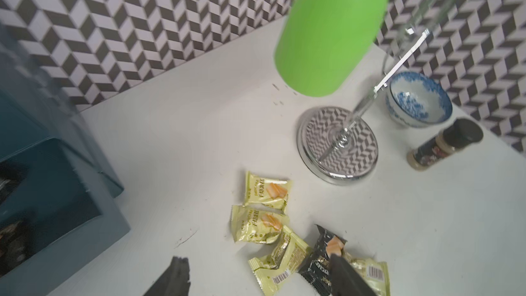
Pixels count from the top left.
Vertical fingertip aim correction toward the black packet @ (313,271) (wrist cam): Down.
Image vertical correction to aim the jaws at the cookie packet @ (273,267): Down.
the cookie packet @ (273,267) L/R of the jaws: Right.
